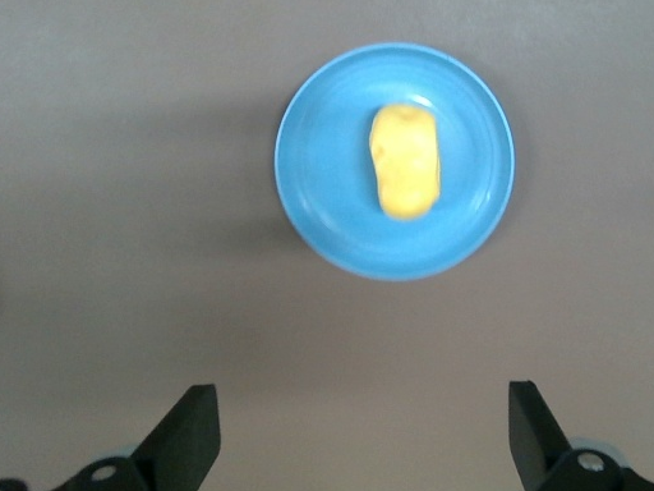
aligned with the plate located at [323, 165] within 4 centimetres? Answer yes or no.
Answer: No.
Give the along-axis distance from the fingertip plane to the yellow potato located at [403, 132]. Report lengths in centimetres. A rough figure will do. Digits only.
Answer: 23
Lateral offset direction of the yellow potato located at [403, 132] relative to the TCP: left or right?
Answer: right
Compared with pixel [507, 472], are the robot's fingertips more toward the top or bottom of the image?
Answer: Top.
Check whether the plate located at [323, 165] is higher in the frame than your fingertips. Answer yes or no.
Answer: Yes.
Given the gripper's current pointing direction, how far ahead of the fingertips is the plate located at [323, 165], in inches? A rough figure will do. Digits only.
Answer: 11
